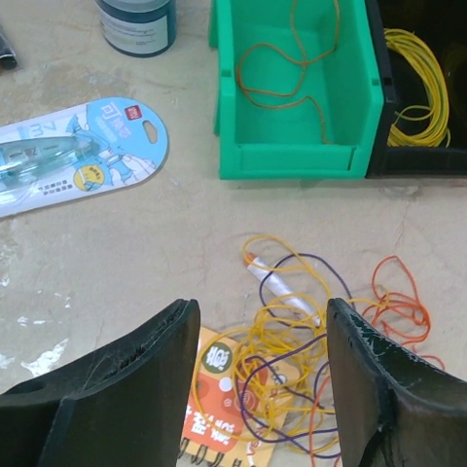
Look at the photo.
(1) Distance from the jaw tips to the small orange notepad along the approach axis? [mm] A rough figure will do. Number only.
Solution: 6
(2) left or right of the jaws: the correction tape pack located at (78, 153)
Solution: left
(3) The small orange notepad sits on which side of the fingers, left or right?
Solution: left
(4) Along the approach direction, how far must the gripper still advance to reach the correction tape pack located at (78, 153)? [mm] A rough figure will do. Number only.
Solution: 181
